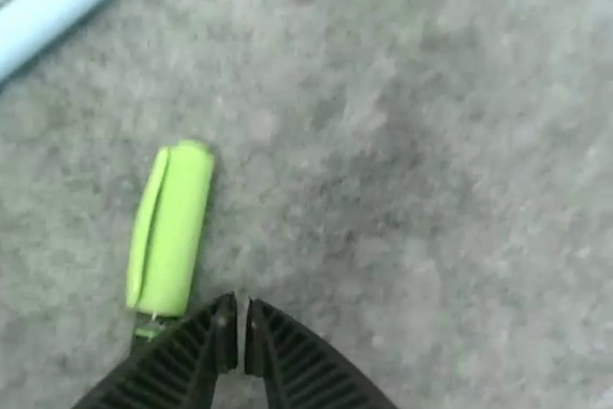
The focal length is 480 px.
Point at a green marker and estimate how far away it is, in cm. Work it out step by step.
Position in the image: (171, 228)
Endpoints: (131, 239), (198, 252)
Size in pixels = √((198 − 131)² + (252 − 239)²) = 68 px
Physical size ≈ 1.6 cm
Depth = focal length × physical size / size in pixels = 480 × 1.6 / 68 = 11.3 cm
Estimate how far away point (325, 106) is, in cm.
13.3
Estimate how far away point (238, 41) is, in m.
0.126
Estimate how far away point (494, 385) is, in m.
0.148
